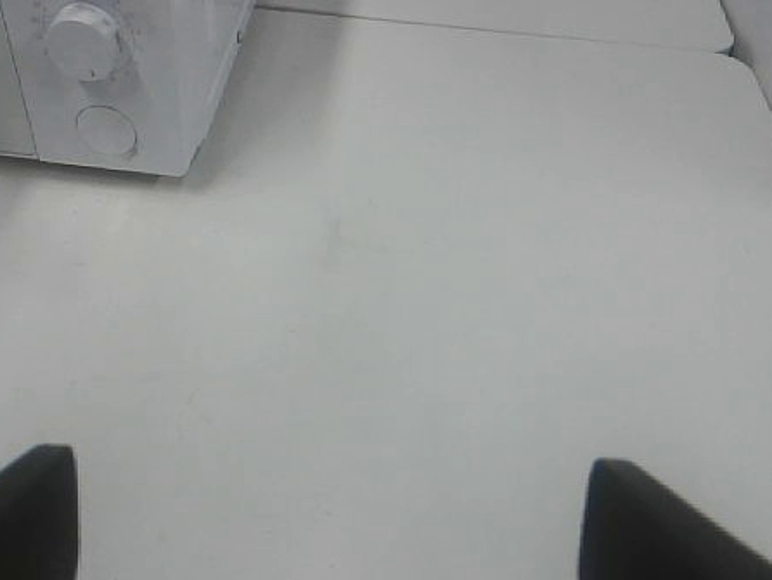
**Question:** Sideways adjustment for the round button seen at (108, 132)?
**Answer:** It's 0.128 m left.

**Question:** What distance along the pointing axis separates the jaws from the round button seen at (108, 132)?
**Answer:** 0.409 m in the pointing direction.

